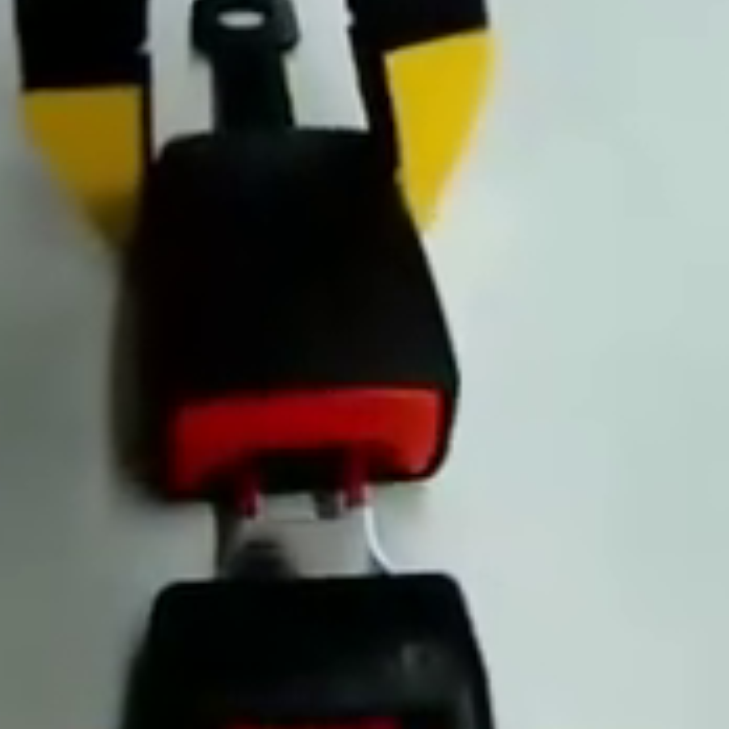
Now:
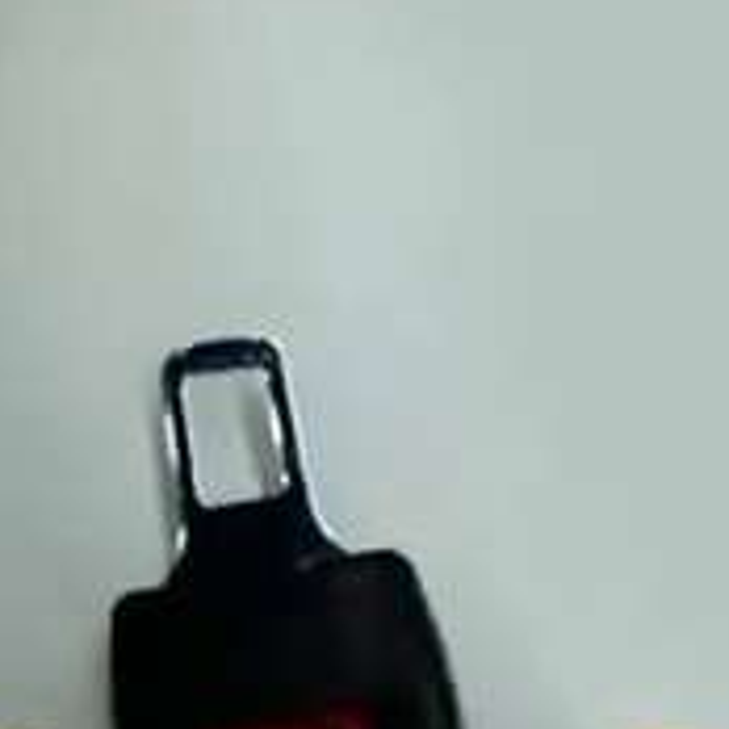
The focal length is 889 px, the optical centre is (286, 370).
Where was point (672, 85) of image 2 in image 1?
out of view
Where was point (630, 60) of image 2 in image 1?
out of view
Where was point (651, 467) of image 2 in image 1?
out of view
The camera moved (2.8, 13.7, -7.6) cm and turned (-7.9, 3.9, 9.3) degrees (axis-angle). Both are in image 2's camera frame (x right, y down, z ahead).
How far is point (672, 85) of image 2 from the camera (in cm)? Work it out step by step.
Same point in image 1: out of view, so can't triangulate
Depth by eye ≈ 20.5 cm
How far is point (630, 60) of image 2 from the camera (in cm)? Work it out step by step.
Same point in image 1: out of view, so can't triangulate
Depth by eye ≈ 20.8 cm
